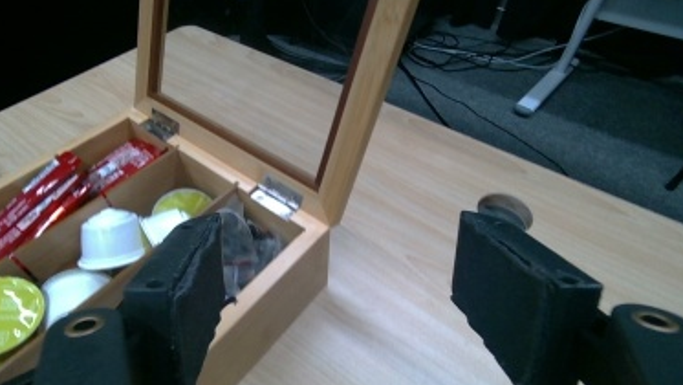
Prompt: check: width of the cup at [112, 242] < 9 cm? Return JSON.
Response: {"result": true}

